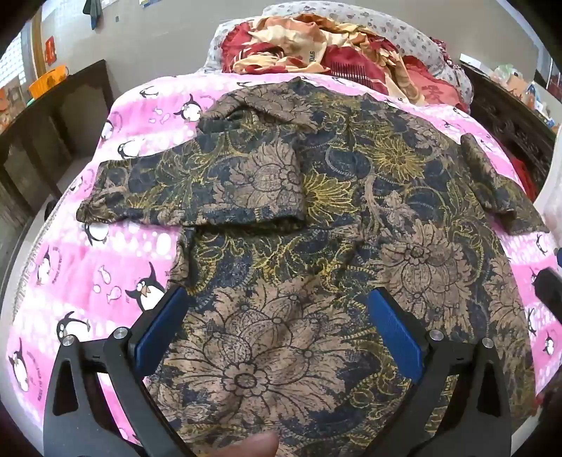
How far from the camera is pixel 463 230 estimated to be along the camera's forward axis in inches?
8.01

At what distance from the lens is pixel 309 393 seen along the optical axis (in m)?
0.119

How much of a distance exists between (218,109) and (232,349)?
28.0 cm

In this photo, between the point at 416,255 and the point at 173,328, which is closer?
the point at 173,328

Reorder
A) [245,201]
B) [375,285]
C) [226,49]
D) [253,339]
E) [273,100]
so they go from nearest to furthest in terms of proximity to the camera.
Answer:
1. [253,339]
2. [375,285]
3. [245,201]
4. [273,100]
5. [226,49]

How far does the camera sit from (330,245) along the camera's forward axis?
18.5 centimetres

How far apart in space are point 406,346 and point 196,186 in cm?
22.4

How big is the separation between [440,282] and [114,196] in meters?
0.378

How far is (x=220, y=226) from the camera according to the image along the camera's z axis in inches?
7.84

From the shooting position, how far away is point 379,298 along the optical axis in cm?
9.4

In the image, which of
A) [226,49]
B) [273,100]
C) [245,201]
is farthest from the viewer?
[226,49]

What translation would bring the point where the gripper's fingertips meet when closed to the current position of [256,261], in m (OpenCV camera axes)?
(-0.019, -0.008, 0.050)

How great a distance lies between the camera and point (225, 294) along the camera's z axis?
16.5 centimetres

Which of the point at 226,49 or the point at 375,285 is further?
the point at 226,49

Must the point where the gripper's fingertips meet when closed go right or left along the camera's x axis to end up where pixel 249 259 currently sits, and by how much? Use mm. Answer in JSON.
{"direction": "left", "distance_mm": 25}

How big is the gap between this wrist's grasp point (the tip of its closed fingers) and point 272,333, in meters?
0.046

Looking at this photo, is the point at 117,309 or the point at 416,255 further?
the point at 416,255

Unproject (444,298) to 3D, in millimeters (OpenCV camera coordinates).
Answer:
(161, 68, 156)

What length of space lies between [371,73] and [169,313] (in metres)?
0.850

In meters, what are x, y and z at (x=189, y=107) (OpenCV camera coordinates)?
(-0.138, -0.187, 0.274)

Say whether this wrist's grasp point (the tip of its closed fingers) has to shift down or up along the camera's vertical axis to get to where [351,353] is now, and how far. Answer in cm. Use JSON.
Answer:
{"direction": "down", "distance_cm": 5.8}

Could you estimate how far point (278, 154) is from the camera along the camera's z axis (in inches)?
8.74

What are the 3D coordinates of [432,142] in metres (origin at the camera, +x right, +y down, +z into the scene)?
(0.253, -0.142, 0.269)

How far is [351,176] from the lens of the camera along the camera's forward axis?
22.7 centimetres

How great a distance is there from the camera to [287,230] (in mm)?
196

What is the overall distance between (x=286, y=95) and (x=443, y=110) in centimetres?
47.3

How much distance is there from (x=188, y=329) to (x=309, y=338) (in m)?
0.094
